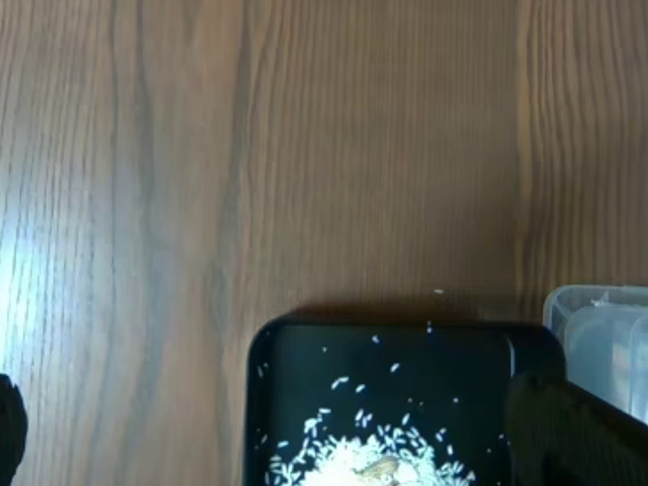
The camera is separated from the black tray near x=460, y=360 by three hundred sixty-nine millimetres.
The side-to-side move that centers the gripper on the black tray is one hundred twenty-eight millimetres to the right.
